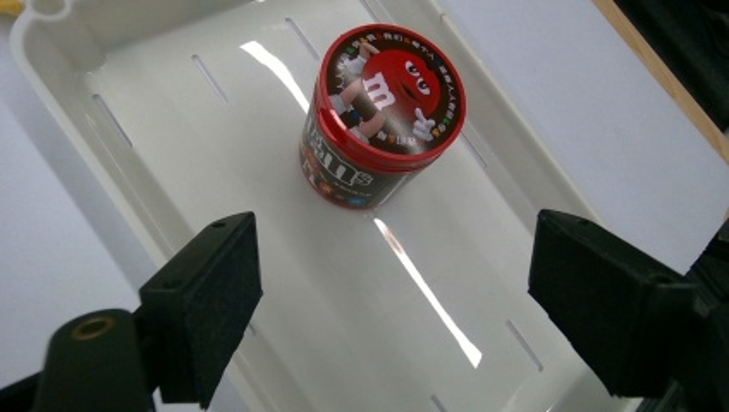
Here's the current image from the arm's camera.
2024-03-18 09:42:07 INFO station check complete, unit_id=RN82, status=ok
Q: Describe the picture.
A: A small round M&M's container sits in a pale plastic tray between two dark gripper fingers.
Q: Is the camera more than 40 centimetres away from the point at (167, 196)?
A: no
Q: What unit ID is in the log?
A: The unit ID in the log is RN82.
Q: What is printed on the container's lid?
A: The lid shows a cartoon candy character with a white letter m, surrounded by small text.
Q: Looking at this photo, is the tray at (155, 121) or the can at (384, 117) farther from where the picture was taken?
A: the tray
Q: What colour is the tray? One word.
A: White
